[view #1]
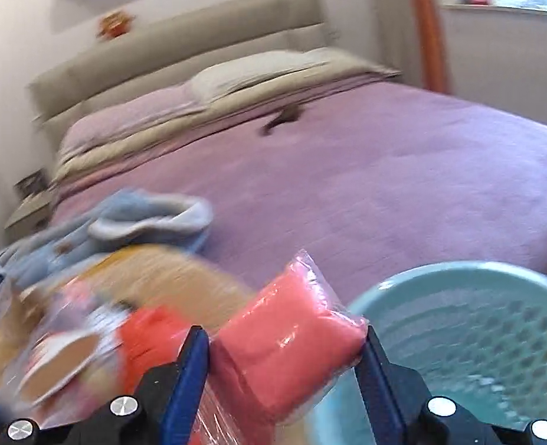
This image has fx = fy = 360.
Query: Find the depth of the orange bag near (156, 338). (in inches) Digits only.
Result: 9.6
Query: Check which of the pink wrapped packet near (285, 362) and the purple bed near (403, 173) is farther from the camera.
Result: purple bed
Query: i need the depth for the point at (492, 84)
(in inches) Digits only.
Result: 66.6
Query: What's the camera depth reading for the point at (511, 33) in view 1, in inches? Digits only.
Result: 55.3
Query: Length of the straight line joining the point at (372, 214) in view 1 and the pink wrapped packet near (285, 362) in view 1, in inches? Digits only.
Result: 26.6
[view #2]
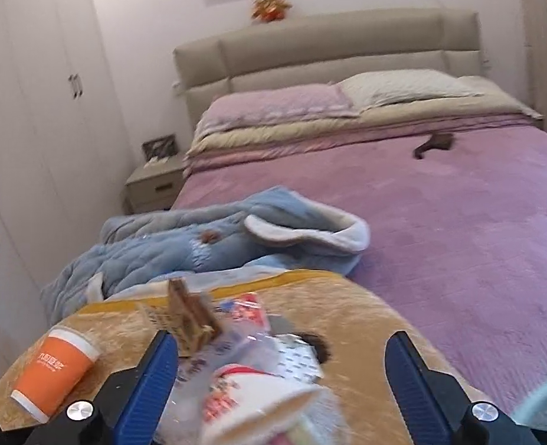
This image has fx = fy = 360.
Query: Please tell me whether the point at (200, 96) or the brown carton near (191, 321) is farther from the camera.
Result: point at (200, 96)
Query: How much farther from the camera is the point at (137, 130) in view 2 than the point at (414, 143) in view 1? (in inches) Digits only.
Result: 51.8
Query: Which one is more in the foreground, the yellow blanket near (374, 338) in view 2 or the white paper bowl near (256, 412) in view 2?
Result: white paper bowl
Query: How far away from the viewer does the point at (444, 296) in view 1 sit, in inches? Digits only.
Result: 13.3
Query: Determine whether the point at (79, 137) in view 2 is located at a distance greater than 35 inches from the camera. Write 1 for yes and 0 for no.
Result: 1
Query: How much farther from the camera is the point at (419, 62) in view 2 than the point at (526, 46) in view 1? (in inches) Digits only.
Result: 21.4
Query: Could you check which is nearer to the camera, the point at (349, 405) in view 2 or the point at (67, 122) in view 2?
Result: point at (349, 405) in view 2
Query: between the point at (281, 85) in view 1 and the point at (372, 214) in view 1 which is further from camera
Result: point at (281, 85) in view 1
